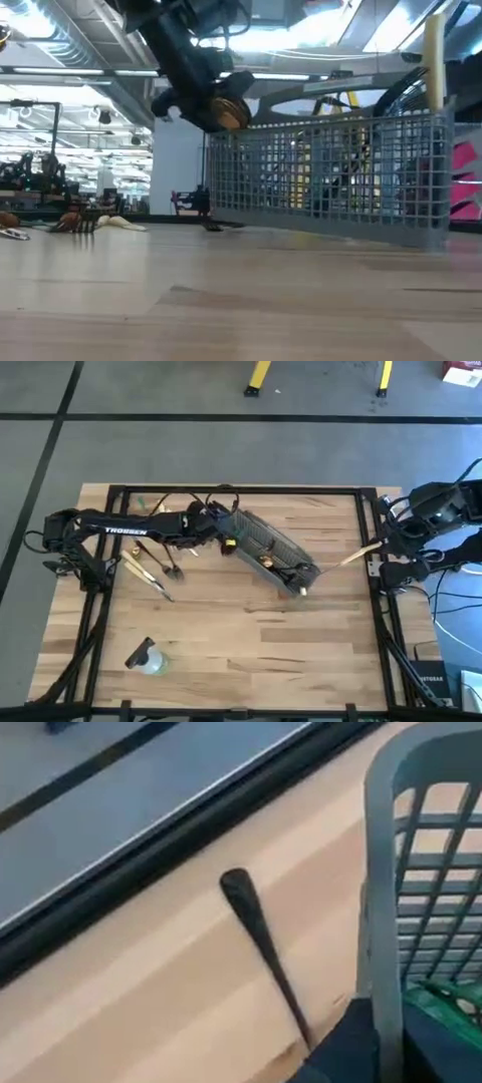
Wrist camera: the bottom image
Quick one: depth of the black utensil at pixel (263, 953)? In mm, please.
288mm.
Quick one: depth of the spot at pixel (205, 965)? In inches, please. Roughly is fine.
12in.
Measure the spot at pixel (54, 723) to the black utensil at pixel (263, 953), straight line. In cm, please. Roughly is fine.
156cm.
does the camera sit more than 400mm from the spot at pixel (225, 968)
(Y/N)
N.
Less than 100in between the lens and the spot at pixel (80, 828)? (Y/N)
Y.
